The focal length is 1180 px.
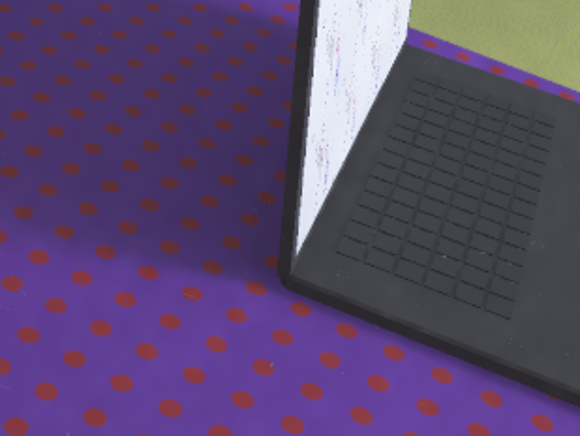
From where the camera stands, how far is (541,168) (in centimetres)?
88.3

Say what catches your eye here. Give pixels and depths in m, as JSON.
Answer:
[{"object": "laptop", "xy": [468, 179], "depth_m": 0.849}]

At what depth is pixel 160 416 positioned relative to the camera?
0.62 metres

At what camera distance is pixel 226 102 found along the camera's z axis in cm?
87.6

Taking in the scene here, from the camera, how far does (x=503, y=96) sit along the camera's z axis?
95.7 centimetres
